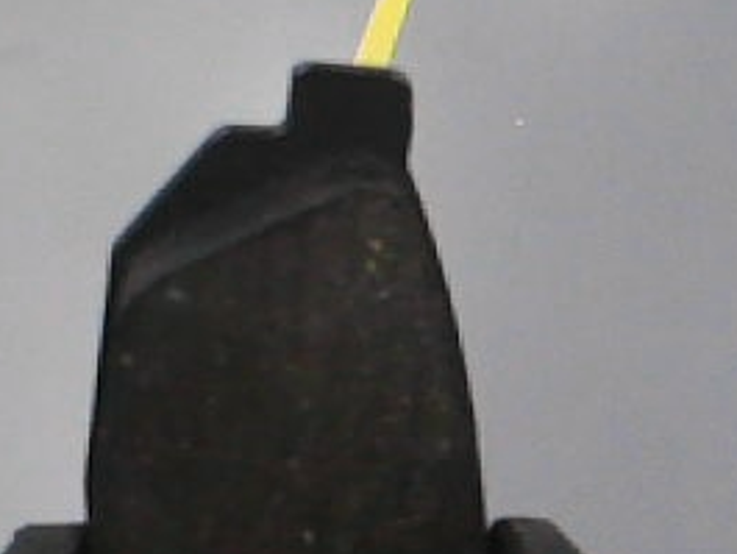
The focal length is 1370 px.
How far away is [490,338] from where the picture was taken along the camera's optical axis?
5.509ft

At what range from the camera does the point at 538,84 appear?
215.6cm

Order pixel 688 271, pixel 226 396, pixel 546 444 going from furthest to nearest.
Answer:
pixel 688 271 > pixel 546 444 > pixel 226 396

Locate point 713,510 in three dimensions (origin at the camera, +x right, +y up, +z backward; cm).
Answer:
(35.9, -24.4, -146.3)

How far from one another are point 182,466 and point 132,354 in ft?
0.04

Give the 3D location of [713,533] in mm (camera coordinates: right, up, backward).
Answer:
(353, -263, -1439)

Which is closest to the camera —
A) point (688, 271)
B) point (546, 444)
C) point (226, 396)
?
point (226, 396)

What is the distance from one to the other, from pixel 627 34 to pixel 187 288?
87.99 inches

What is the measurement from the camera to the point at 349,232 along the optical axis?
4.72 inches

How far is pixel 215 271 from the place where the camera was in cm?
11.8

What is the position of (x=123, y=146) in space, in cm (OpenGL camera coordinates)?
(-36.7, 19.7, -204.5)

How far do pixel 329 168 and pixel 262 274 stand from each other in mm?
13

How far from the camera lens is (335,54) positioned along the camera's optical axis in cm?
217.1

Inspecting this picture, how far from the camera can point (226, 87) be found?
7.129ft

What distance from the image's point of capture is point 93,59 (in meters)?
2.27

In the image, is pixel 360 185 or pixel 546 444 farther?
pixel 546 444

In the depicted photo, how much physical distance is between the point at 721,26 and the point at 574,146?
1.450 feet

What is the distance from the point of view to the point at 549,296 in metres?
1.75

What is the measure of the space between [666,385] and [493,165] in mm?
493

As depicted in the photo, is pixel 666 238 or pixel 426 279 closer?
pixel 426 279

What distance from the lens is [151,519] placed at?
11.7 cm

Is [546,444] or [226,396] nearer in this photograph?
[226,396]

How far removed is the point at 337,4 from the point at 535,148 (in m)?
0.56
